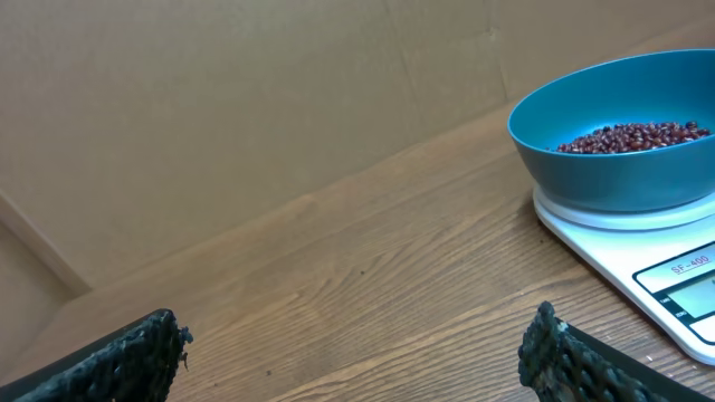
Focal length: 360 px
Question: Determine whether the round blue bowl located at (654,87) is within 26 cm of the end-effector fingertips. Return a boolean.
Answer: false

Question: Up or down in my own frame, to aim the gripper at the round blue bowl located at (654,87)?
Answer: up

